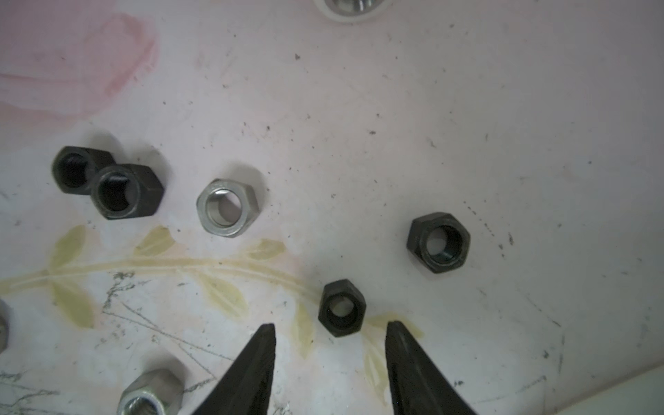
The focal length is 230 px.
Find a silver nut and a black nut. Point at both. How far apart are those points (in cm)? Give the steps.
Silver nut: at (218, 225), depth ≈ 10.9 cm
Black nut: at (441, 261), depth ≈ 10.9 cm
Offset in the image plane ≈ 10.6 cm
Depth offset = 10.9 − 10.9 = 0.0 cm
Total distance = √(offset in the image plane² + depth offset²) = √(10.6² + 0.0²) = 10.6 cm
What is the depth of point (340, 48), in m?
0.119
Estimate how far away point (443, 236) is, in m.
0.117
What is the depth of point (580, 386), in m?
0.118
